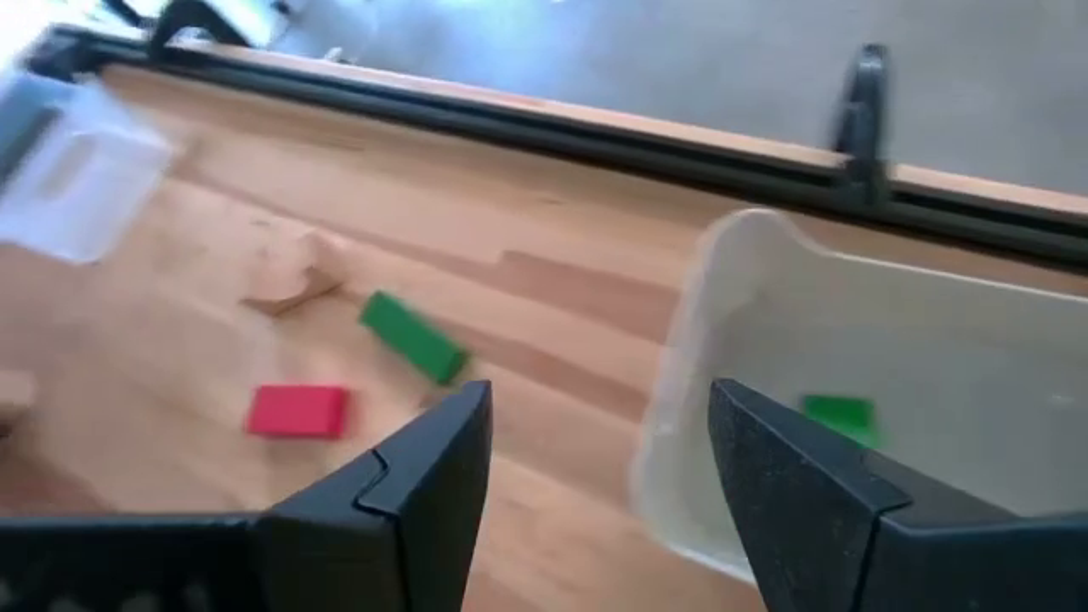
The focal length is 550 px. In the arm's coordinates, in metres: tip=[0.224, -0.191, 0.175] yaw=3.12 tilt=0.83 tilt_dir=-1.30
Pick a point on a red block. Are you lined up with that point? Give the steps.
Red block: pixel (296, 408)
Going straight down, the gripper lands at: (689, 496)
Offset right in the picture ≈ -0.228 m
Offset up in the picture ≈ 0.054 m
Picture right, in the arm's axes = (cos(yaw), sin(yaw)) = (cos(3.12), sin(3.12)) = (-1.000, 0.022)
Picture up, in the arm's axes = (-sin(yaw), cos(yaw)) = (-0.022, -1.000)
Move = offset right * picture right + offset up * picture up = -0.228 * (-1.000, 0.022) + 0.054 * (-0.022, -1.000) = (0.227, -0.059) m
New position = tip + move = (0.224, -0.191) + (0.227, -0.059) = (0.451, -0.250) m
Length of the move = sqrt(0.227^2 + (-0.059)^2) = 0.235 m
Lined up (within 0.02 m)? 0.235 >= 0.02, so no
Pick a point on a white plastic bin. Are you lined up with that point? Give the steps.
White plastic bin: pixel (806, 320)
Going straight down, the gripper lands at: (689, 496)
Offset right in the picture ≈ 0.067 m
Offset up in the picture ≈ 0.084 m
Picture right, in the arm's axes = (cos(yaw), sin(yaw)) = (cos(3.12), sin(3.12)) = (-1.000, 0.022)
Picture up, in the arm's axes = (-sin(yaw), cos(yaw)) = (-0.022, -1.000)
Move = offset right * picture right + offset up * picture up = 0.067 * (-1.000, 0.022) + 0.084 * (-0.022, -1.000) = (-0.069, -0.083) m
New position = tip + move = (0.224, -0.191) + (-0.069, -0.083) = (0.155, -0.274) m
Length of the move = sqrt((-0.069)^2 + (-0.083)^2) = 0.108 m
Lined up (within 0.02 m)? 0.108 >= 0.02, so no
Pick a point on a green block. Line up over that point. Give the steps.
Green block: pixel (398, 325)
Going straight down, the gripper lands at: (689, 496)
Offset right in the picture ≈ -0.164 m
Offset up in the picture ≈ 0.102 m
Picture right, in the arm's axes = (cos(yaw), sin(yaw)) = (cos(3.12), sin(3.12)) = (-1.000, 0.022)
Picture up, in the arm's axes = (-sin(yaw), cos(yaw)) = (-0.022, -1.000)
Move = offset right * picture right + offset up * picture up = -0.164 * (-1.000, 0.022) + 0.102 * (-0.022, -1.000) = (0.162, -0.106) m
New position = tip + move = (0.224, -0.191) + (0.162, -0.106) = (0.386, -0.297) m
Length of the move = sqrt(0.162^2 + (-0.106)^2) = 0.194 m
Lined up to begin with (within 0.02 m)? 0.194 >= 0.02, so no
